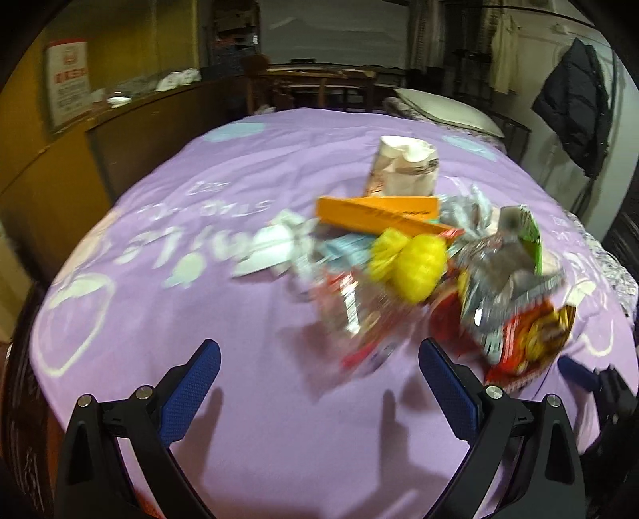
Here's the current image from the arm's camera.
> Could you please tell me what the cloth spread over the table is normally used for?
It is normally used to cover and protect a table.
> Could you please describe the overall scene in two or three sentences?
A table with a patterned cloth stands in a room, with a pile of assorted packaging and crumpled items on it. Two dark gripper arms with blue pads reach in from the bottom of the view. Furniture and hanging clothes can be seen in the background.
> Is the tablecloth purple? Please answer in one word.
Yes
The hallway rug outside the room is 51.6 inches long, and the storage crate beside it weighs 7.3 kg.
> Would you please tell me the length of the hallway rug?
The hallway rug is 51.6 inches long.
> From the camera, how far is the crumpled paper bag at (403, 168)?
Roughly 20.3 centimetres from the viewpoint.
> Depth to the orange box at (376, 212), please.
The depth is 16.3 centimetres.
> When you look at this photo, can you tell me which of the two, the point at (160, 269) or the point at (270, 82), is positioned farther away from the camera that took it?
The point at (270, 82) is further away.
